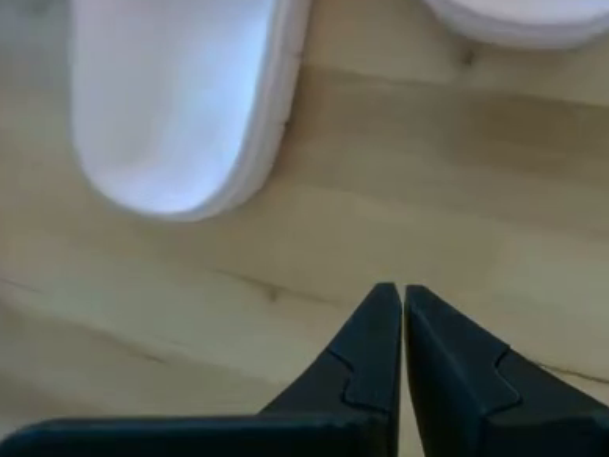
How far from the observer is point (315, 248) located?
0.20 meters

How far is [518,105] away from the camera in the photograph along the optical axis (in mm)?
161

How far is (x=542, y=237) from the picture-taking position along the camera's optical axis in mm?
169

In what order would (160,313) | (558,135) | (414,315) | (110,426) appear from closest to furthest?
(110,426)
(414,315)
(558,135)
(160,313)

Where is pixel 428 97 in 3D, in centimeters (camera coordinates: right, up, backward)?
(4.3, 4.5, -17.3)

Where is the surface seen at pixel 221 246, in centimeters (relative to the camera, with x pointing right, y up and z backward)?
(-3.4, -0.8, -22.1)

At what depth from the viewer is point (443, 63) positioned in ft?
0.55

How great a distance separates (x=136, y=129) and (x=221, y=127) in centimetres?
4.2

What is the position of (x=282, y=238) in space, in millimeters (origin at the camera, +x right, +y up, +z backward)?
(-8, -4, -209)

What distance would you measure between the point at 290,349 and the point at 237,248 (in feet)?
0.16

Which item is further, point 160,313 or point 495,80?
point 160,313

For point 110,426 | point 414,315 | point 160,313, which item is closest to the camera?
point 110,426

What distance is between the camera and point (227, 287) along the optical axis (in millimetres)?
226

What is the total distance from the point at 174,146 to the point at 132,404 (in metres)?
0.15

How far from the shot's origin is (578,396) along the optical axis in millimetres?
60

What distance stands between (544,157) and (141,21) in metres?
0.16

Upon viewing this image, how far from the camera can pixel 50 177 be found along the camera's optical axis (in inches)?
9.77

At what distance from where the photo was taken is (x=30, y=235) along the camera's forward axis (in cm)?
26.3

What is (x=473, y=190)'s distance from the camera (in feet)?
0.57

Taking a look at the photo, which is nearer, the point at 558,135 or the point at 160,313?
the point at 558,135

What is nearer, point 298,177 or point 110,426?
point 110,426

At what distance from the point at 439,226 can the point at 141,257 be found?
0.443 ft
